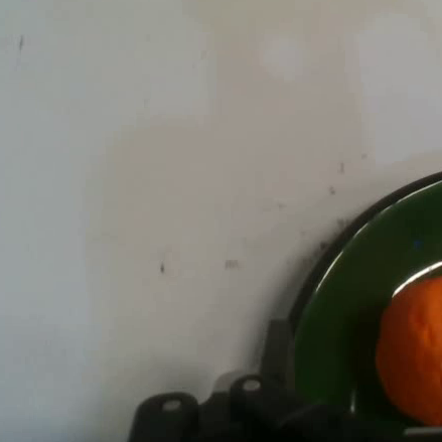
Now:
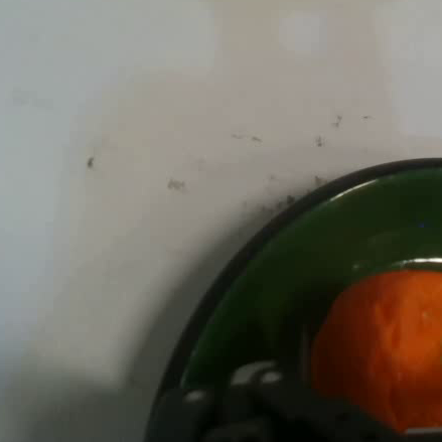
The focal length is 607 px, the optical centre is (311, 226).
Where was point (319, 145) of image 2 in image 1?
[333, 193]
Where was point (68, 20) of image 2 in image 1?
[112, 164]
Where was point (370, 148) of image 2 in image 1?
[374, 181]
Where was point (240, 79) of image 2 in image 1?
[254, 162]
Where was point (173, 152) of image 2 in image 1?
[221, 239]
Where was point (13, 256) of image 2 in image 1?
[130, 358]
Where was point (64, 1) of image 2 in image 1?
[104, 150]
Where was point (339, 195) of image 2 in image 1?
[358, 234]
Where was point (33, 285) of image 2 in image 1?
[151, 375]
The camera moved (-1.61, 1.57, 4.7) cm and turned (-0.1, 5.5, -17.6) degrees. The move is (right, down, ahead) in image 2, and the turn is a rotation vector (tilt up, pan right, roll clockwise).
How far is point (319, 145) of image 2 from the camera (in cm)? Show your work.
Same point in image 1: (333, 193)
Lens distortion: small
Corrected for the turn = (333, 193) rotated by (0.1, -5.5, 17.6) degrees = (285, 191)
Parallax in y = 191 - 145 = 46 px
Pixels from centre = 191 - 226 = -35 px
Depth = (focal length · move down - pixels from centre · move ahead) / parallax = (607 · 1.57 - (-35) · 4.7) / 46 = (952.99 - (-164.5)) / 46 = 1117.49 / 46 = 24.3 cm
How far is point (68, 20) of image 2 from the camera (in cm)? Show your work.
Same point in image 1: (112, 164)
Lens distortion: small
Corrected for the turn = (112, 164) rotated by (0.1, -5.5, 17.6) degrees = (76, 92)
Parallax in y = 92 - 20 = 72 px
Pixels from centre = 92 - 226 = -134 px
Depth = (focal length · move down - pixels from centre · move ahead) / parallax = (607 · 1.57 - (-134) · 4.7) / 72 = (952.99 - (-629.8)) / 72 = 1582.79 / 72 = 22.0 cm
